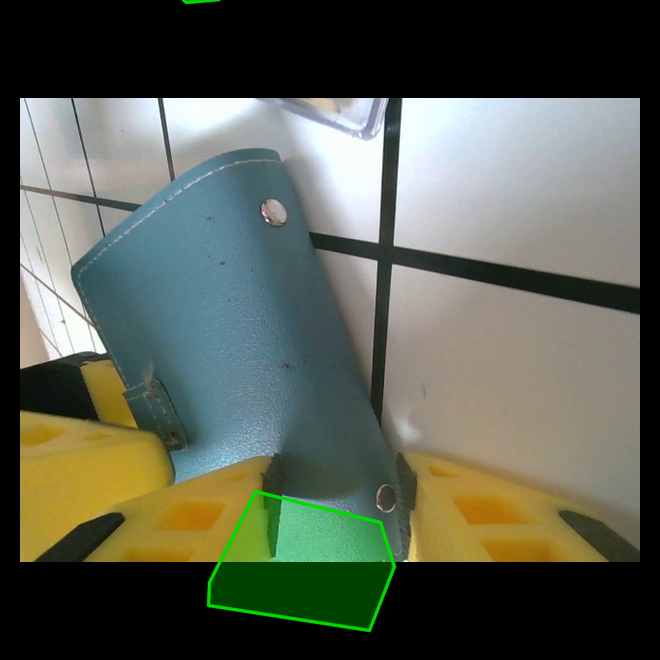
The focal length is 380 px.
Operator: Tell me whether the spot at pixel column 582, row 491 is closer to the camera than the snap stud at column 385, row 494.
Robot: Yes
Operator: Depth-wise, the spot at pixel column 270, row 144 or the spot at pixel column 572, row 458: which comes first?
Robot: The spot at pixel column 572, row 458
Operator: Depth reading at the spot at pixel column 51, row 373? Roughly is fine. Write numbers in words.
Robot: Fourteen centimetres
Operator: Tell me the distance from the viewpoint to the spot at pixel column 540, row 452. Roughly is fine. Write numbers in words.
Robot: Seven centimetres
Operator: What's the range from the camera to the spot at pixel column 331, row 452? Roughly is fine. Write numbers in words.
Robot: Nine centimetres
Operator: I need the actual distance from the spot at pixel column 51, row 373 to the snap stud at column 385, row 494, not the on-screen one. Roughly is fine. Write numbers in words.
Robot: Thirteen centimetres
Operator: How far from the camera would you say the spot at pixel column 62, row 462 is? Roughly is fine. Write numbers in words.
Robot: Eight centimetres
